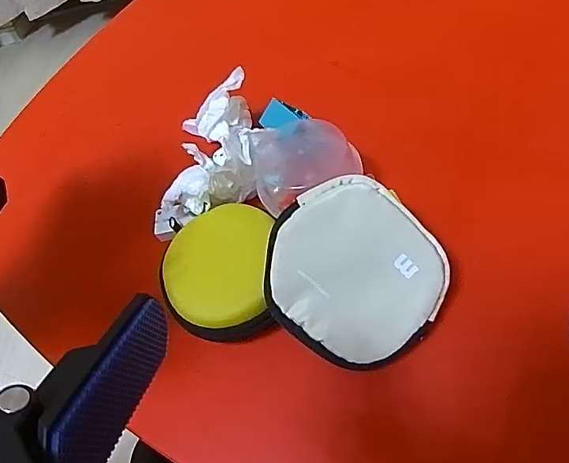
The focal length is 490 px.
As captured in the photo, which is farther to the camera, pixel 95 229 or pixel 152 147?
pixel 152 147

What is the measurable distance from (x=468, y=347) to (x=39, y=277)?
0.930 ft

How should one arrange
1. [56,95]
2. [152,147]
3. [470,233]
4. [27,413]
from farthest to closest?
1. [56,95]
2. [152,147]
3. [470,233]
4. [27,413]

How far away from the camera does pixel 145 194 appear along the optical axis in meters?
0.333

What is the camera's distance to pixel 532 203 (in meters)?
0.249

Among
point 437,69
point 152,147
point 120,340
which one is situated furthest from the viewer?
point 152,147

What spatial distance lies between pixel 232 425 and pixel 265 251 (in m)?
0.091

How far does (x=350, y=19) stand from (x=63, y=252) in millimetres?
300

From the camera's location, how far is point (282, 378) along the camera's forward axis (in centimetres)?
23.8

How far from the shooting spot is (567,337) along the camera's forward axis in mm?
204

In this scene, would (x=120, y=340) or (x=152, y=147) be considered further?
(x=152, y=147)

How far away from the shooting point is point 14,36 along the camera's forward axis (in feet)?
5.654

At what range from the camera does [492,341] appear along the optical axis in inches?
8.53

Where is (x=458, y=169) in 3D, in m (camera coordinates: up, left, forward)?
(0.036, -0.104, 0.275)

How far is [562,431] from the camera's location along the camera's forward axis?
0.598 ft

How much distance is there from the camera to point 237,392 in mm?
239

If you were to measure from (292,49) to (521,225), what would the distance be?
23.9 cm

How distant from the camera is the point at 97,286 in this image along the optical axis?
0.300 m

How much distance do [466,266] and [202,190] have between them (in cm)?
14.9

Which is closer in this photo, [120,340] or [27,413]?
[27,413]

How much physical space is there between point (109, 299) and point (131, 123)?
0.525ft

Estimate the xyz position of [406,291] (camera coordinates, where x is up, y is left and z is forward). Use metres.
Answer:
(-0.028, -0.055, 0.218)

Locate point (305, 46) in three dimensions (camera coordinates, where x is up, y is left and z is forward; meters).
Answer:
(0.151, -0.015, 0.380)
